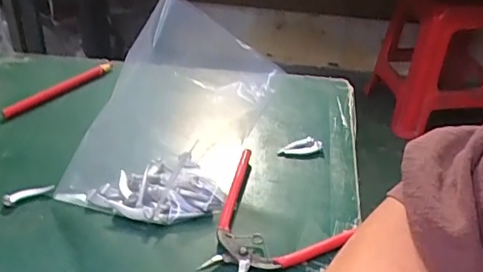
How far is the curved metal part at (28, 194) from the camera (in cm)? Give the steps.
Opposite edges: (2, 201), (55, 186)
Actual size ~ 4.5 cm
Size in pixels = sqrt((55 - 2)**2 + (201 - 186)**2) = 55 px
Focal length ~ 510 px
Distance from the camera = focal length * actual size / size in pixels = 510 * 4.5 / 55 = 41.7 cm
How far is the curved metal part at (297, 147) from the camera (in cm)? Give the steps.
Opposite edges: (277, 151), (322, 150)
Actual size ~ 4.2 cm
Size in pixels = sqrt((322 - 277)**2 + (151 - 150)**2) = 45 px
Distance from the camera = focal length * actual size / size in pixels = 510 * 4.2 / 45 = 47.6 cm
